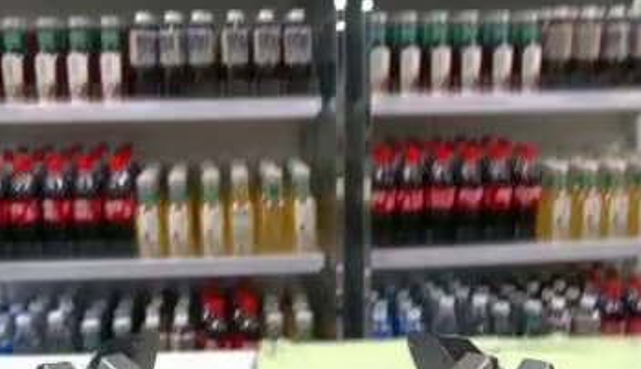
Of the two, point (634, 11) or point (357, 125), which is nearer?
point (357, 125)

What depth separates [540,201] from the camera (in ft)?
5.102

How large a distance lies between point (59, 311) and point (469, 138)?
46.06 inches

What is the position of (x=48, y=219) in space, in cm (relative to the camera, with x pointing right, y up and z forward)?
(-62.6, -8.0, 132.8)

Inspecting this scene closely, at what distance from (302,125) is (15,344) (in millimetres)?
907

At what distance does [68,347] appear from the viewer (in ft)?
4.463

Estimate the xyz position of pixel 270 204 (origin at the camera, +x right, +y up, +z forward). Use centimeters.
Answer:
(-12.1, -4.8, 143.0)

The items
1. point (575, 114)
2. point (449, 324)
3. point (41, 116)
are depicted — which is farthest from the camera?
point (575, 114)

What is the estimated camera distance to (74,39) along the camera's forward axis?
133.2 centimetres

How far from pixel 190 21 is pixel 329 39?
1.088ft

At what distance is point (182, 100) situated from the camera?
1395 mm

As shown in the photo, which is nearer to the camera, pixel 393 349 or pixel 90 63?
pixel 393 349

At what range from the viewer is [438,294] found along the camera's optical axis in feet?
5.132

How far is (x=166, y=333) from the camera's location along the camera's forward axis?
1.400 metres

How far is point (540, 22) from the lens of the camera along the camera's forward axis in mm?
1530

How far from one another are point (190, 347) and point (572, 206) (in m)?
0.981

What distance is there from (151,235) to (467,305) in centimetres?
78.5

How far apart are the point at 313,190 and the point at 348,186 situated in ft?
0.523

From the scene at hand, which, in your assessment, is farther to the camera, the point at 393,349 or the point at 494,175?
the point at 494,175

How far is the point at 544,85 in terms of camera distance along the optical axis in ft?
5.106

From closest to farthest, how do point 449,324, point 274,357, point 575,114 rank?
point 274,357 < point 449,324 < point 575,114

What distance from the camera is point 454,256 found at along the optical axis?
146.6 centimetres

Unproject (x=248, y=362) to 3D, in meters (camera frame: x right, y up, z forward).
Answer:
(-0.082, -0.201, 0.677)
